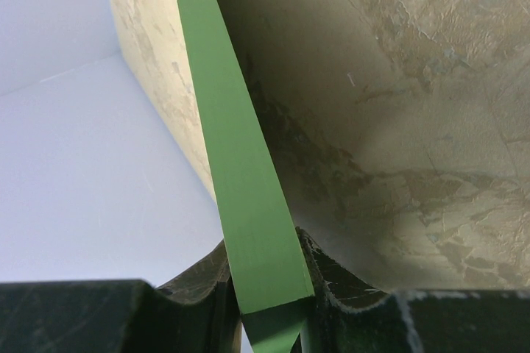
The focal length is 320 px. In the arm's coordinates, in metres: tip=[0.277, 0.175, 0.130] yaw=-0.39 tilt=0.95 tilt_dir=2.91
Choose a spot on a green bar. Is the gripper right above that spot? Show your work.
Green bar: at (264, 253)
Spot straight below the gripper: (427, 133)
Error right in the image ≈ 0.021 m, ignoring height (the point only appears left of the landing spot because of the viewpoint)
Error up in the image ≈ 0.044 m, ignoring height (the point only appears below the landing spot because of the viewpoint)
Image right, in the arm's axes = (cos(yaw), sin(yaw)) = (cos(-0.39), sin(-0.39)) = (0.925, -0.380)
Image up, in the arm's axes = (-sin(yaw), cos(yaw)) = (0.380, 0.925)
Move = error right × image right + error up × image up = 0.021 × (0.925, -0.380) + 0.044 × (0.380, 0.925) = (0.036, 0.033) m
New position = tip + move = (0.277, 0.175) + (0.036, 0.033) = (0.313, 0.208) m
Length of the move = √(0.036² + 0.033²) = 0.049 m
Lined up (within 0.02 m)? 0.049 ≥ 0.02, so no
